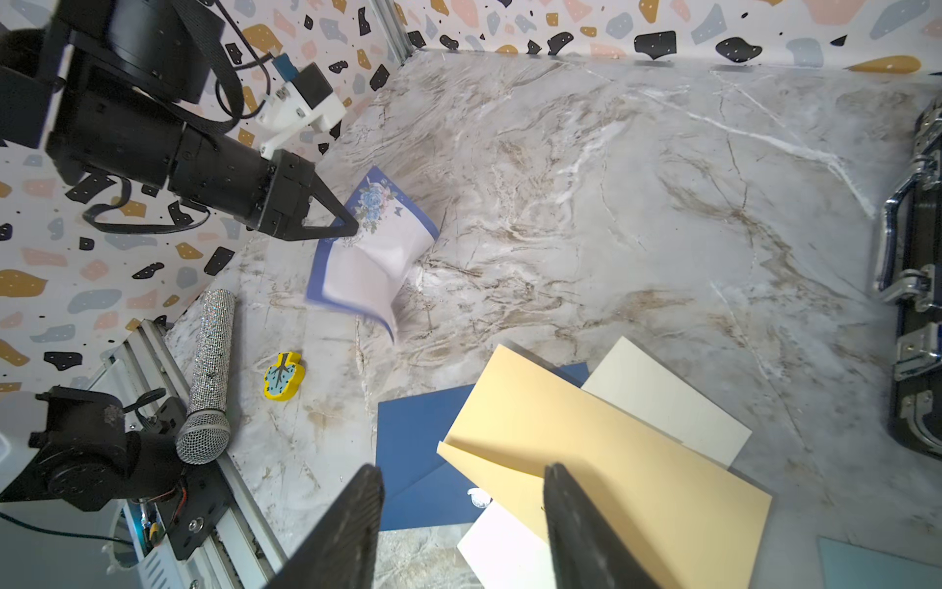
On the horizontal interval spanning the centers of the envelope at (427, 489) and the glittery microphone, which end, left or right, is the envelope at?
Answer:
right
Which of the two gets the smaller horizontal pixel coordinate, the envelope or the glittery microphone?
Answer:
the glittery microphone
